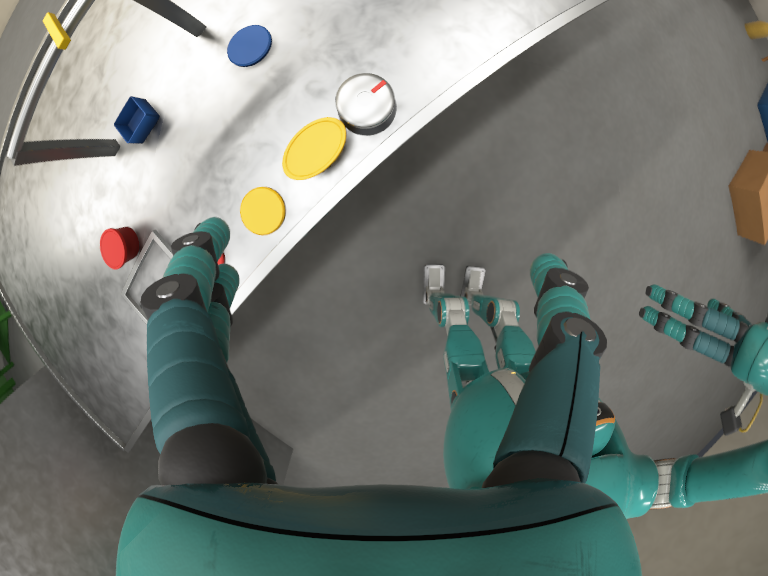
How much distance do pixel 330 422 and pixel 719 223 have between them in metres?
3.26

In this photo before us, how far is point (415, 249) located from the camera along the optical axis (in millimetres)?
1429

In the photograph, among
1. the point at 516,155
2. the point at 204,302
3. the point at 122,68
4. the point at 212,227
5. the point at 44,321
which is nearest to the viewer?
the point at 204,302

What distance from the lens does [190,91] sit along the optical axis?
0.43 metres

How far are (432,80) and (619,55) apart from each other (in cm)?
165.5

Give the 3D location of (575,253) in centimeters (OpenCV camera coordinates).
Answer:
(102.6, -18.5, 142.9)

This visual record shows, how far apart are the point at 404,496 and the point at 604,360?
2.27 metres

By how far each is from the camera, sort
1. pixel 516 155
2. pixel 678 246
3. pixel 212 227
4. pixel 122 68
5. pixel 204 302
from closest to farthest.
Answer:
pixel 204 302 < pixel 212 227 < pixel 122 68 < pixel 516 155 < pixel 678 246

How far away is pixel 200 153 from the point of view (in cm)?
48.1

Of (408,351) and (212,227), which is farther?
(408,351)

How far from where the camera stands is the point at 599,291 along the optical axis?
1.51m

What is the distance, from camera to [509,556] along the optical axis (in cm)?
2.3

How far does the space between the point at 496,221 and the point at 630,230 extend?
89.9 cm

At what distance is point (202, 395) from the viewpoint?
0.04m

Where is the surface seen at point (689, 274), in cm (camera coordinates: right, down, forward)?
(223.0, -9.9, 146.3)

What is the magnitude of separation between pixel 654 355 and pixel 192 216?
9.227ft

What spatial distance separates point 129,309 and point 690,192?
2.86m

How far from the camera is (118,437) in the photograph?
0.80 meters

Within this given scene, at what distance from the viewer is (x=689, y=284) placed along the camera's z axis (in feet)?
4.89

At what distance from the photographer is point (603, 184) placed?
129.1 centimetres

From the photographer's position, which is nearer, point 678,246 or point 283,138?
point 283,138

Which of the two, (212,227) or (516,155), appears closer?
(212,227)

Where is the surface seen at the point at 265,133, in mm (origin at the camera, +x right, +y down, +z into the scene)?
(-211, -275, 474)
